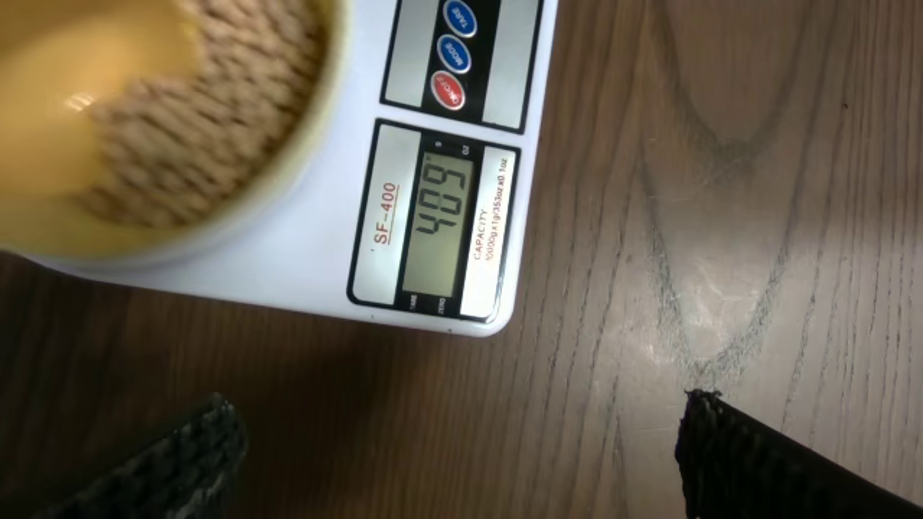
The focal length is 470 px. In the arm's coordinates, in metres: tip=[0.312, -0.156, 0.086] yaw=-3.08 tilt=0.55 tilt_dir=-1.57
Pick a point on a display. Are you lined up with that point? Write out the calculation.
Display: at (443, 186)
Going straight down, the gripper lands at: (451, 363)
Offset right in the image ≈ -0.005 m
Offset up in the image ≈ 0.068 m
Image right, in the arm's axes = (cos(yaw), sin(yaw)) = (cos(-3.08), sin(-3.08)) = (-0.998, -0.062)
Image up, in the arm's axes = (-sin(yaw), cos(yaw)) = (0.062, -0.998)
Move = offset right × image right + offset up × image up = -0.005 × (-0.998, -0.062) + 0.068 × (0.062, -0.998) = (0.009, -0.068) m
New position = tip + move = (0.312, -0.156) + (0.009, -0.068) = (0.321, -0.224) m
Length of the move = √(0.009² + (-0.068)²) = 0.069 m
Lined up (within 0.02 m)? 0.069 ≥ 0.02, so no
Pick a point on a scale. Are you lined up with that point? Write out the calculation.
Scale: at (385, 245)
Going straight down, the gripper lands at: (451, 363)
Offset right in the image ≈ -0.025 m
Offset up in the image ≈ 0.046 m
Image right, in the arm's axes = (cos(yaw), sin(yaw)) = (cos(-3.08), sin(-3.08)) = (-0.998, -0.062)
Image up, in the arm's axes = (-sin(yaw), cos(yaw)) = (0.062, -0.998)
Move = offset right × image right + offset up × image up = -0.025 × (-0.998, -0.062) + 0.046 × (0.062, -0.998) = (0.028, -0.044) m
New position = tip + move = (0.312, -0.156) + (0.028, -0.044) = (0.340, -0.200) m
Length of the move = √(0.028² + (-0.044)²) = 0.052 m
Lined up (within 0.02 m)? 0.052 ≥ 0.02, so no
